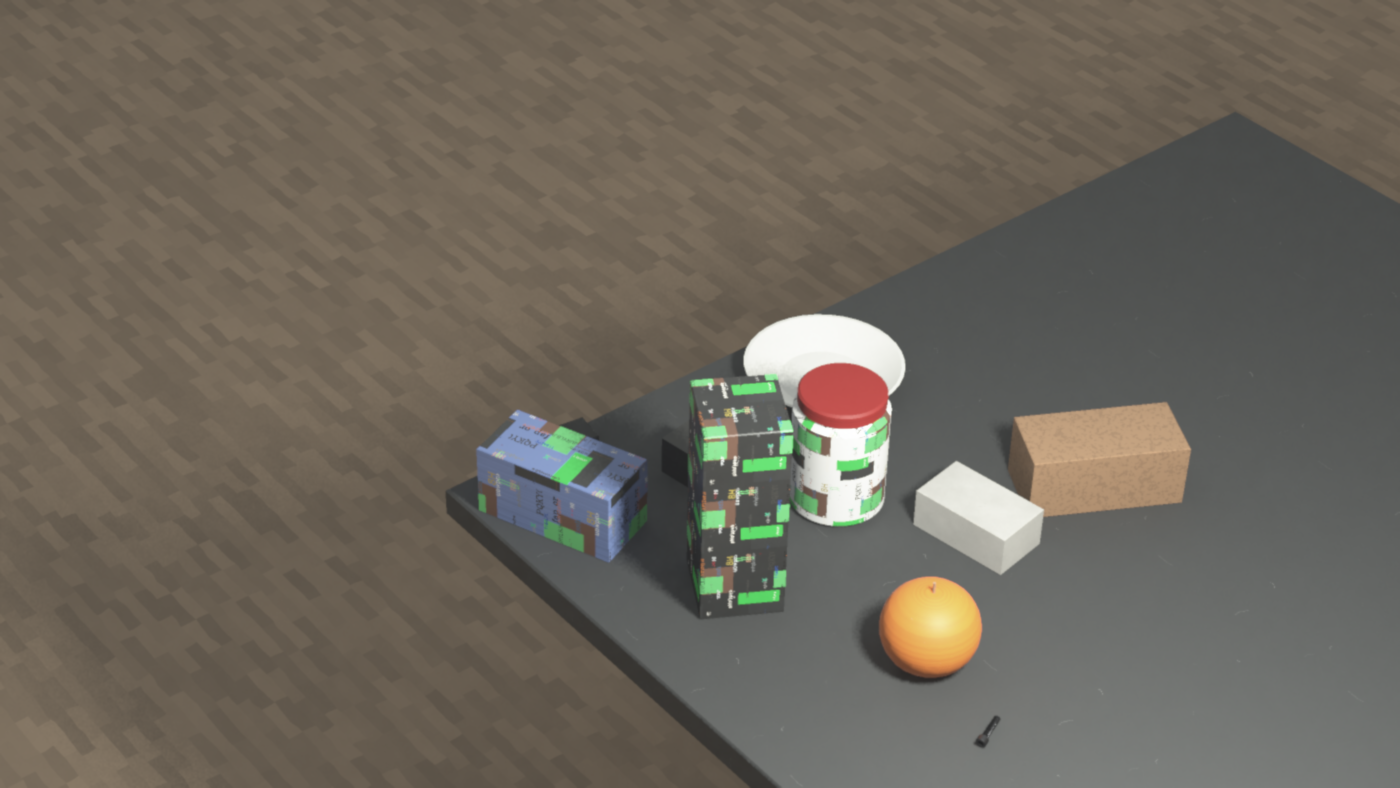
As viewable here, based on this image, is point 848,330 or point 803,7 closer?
point 848,330

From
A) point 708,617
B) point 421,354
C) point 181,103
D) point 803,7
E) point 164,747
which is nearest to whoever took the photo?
point 708,617

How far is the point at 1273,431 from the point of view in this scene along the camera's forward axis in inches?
92.93

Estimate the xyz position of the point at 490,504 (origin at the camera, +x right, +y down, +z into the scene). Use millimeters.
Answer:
(-180, 95, 2242)

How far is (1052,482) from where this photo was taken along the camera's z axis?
2.237 m

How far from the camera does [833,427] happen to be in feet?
7.143

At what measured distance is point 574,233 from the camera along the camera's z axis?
382.2cm

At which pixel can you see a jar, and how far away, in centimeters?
(840, 444), 218.3 centimeters

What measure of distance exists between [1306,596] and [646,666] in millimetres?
561

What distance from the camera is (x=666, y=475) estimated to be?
2297mm

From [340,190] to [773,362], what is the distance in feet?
5.343

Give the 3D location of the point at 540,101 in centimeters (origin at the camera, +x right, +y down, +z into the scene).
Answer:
(-25.2, -46.2, 410.8)

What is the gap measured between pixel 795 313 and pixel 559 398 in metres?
0.382

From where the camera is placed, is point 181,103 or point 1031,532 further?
point 181,103

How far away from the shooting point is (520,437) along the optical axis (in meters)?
2.224

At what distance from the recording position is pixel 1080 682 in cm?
210.1

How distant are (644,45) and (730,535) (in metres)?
2.260

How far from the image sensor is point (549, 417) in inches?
137.05
